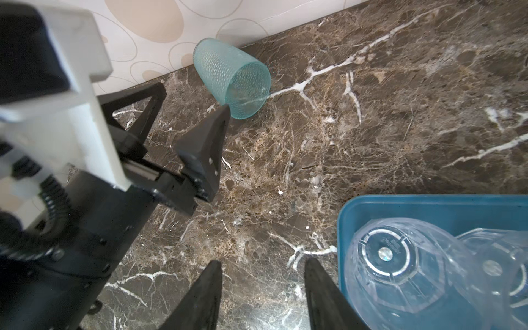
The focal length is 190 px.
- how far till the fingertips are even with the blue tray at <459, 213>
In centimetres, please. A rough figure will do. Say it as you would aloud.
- Nine centimetres.
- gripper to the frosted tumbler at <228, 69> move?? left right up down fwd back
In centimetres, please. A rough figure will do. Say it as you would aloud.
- Five centimetres left / eight centimetres up / nineteen centimetres forward.
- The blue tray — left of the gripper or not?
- No.
